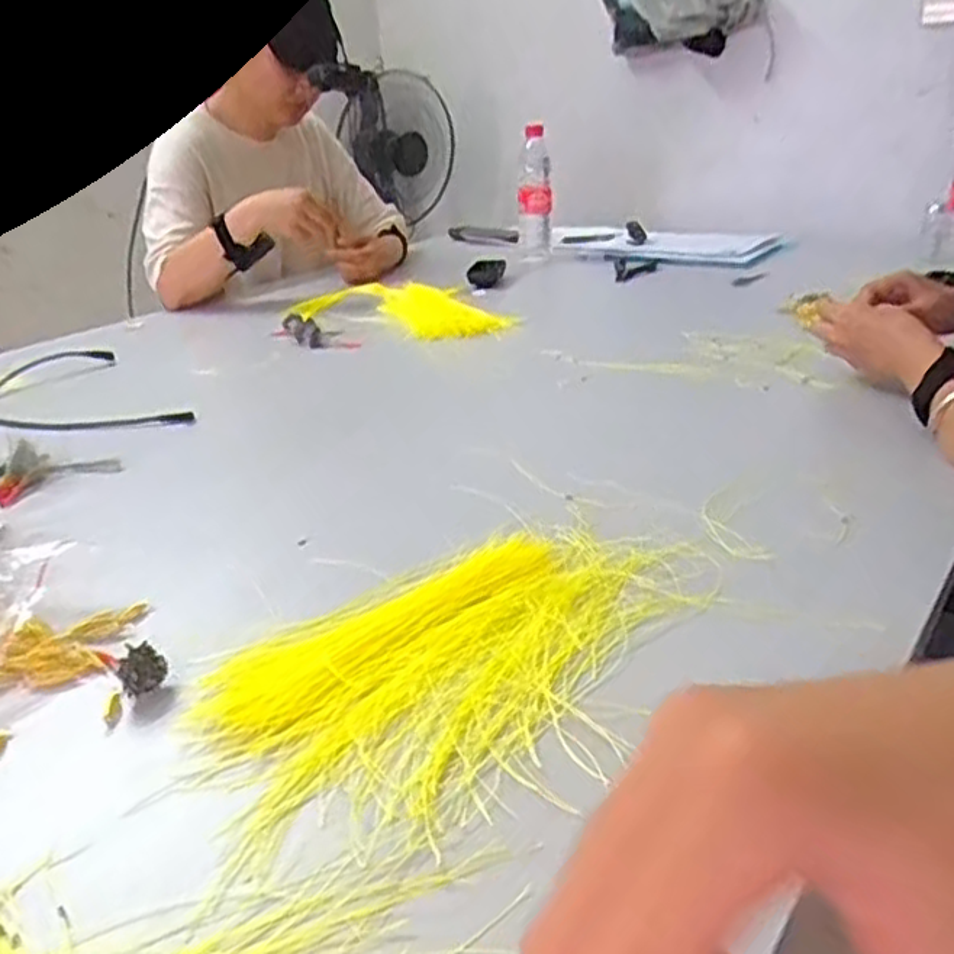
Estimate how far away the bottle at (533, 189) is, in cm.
142.8
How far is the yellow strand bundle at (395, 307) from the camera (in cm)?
119.0
